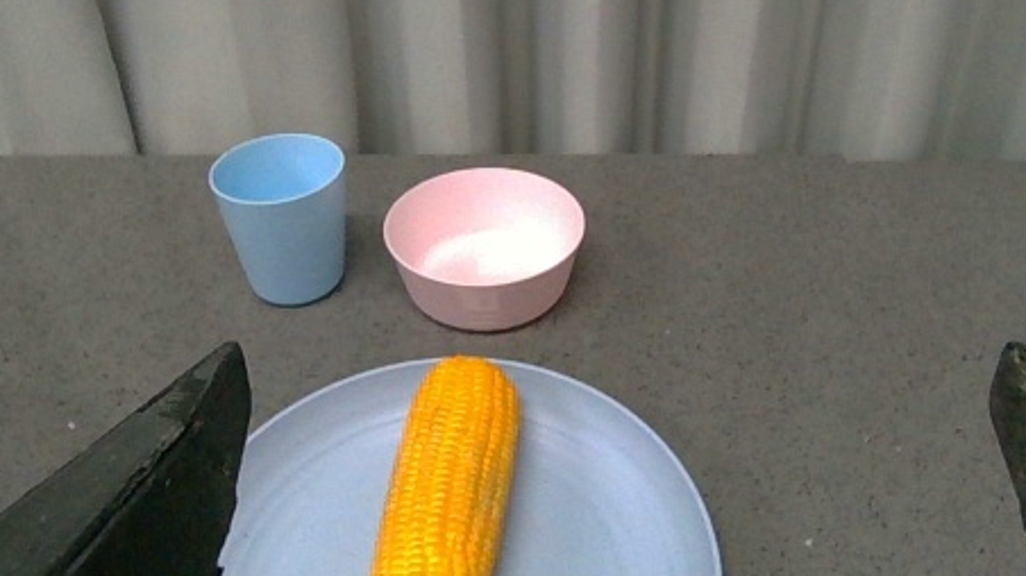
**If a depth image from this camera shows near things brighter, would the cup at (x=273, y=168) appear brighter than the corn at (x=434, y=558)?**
no

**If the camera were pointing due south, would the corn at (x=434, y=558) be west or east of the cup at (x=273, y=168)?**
west

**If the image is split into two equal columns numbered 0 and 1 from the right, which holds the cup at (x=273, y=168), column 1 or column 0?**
column 1

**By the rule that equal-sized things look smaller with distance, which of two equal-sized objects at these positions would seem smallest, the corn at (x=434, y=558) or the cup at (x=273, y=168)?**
the cup

